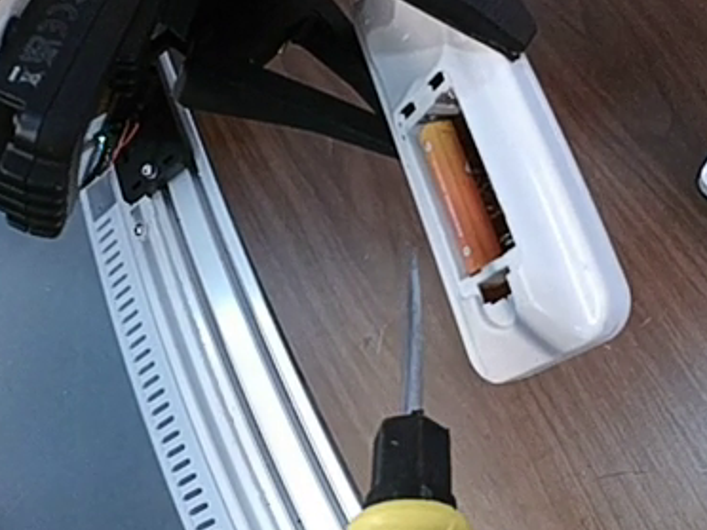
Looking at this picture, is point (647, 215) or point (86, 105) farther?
point (647, 215)

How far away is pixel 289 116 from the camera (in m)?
0.19

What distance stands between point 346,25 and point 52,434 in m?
0.43

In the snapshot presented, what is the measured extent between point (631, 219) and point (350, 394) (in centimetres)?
19.5

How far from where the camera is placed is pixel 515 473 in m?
0.33

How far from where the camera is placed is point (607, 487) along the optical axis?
31.1cm

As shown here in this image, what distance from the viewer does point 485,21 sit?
0.481ft

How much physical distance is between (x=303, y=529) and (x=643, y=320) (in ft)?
0.78

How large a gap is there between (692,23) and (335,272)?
0.919 ft

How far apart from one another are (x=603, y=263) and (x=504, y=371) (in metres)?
0.04

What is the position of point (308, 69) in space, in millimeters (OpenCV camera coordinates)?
(-34, -145, 465)

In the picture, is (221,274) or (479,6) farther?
(221,274)

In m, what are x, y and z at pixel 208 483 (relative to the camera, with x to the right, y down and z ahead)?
(-0.098, 0.146, 0.410)

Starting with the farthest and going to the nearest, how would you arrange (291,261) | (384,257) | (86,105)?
(291,261) > (384,257) > (86,105)

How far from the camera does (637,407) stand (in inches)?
12.38

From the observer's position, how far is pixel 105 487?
44.6 cm

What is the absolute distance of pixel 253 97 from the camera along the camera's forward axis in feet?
0.61

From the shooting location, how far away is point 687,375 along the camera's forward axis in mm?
307

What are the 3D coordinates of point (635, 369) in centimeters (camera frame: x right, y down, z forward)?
(15.0, 5.7, 32.0)

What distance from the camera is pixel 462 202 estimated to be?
162 mm

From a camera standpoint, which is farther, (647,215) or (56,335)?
(56,335)

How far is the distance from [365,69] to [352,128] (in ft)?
0.09

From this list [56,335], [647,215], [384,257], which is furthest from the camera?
[56,335]
